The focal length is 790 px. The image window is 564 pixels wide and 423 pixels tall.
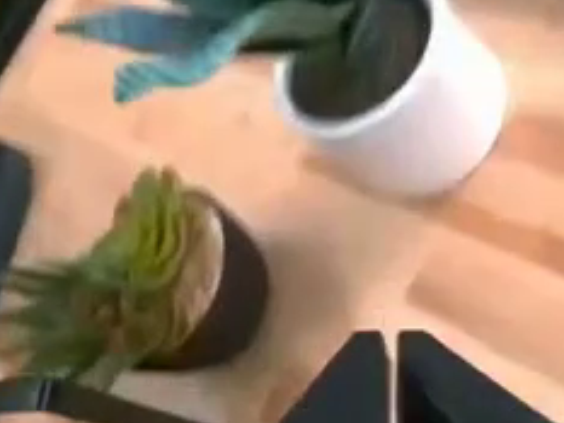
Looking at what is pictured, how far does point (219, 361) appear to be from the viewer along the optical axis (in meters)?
0.435

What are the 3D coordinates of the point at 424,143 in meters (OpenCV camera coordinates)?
(0.068, -0.032, 0.372)

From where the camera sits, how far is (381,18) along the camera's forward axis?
379 millimetres

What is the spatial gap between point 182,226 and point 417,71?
14.5 centimetres

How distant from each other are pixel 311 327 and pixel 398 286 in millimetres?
55

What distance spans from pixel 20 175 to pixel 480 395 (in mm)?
613

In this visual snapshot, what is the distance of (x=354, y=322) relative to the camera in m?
0.407

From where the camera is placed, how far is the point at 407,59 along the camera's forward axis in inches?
14.32

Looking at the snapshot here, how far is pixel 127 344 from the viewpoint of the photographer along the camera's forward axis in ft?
1.258

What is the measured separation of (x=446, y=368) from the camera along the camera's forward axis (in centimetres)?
9.0

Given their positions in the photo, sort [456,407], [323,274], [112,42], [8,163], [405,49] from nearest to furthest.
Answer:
[456,407]
[112,42]
[405,49]
[323,274]
[8,163]

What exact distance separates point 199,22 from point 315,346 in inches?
7.50

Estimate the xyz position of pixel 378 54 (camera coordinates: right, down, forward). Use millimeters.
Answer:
(46, -74, 372)

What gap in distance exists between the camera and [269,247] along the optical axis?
465 millimetres

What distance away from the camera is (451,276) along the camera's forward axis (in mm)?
382

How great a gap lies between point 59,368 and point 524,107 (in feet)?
0.882

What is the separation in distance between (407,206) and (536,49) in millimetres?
105

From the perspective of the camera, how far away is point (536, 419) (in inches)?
2.99

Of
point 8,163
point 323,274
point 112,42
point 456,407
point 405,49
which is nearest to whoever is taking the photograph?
point 456,407

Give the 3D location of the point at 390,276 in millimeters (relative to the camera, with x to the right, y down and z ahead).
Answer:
(57, 34, 404)

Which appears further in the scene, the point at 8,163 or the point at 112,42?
the point at 8,163

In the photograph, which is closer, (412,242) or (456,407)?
(456,407)

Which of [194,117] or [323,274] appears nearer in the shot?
[323,274]
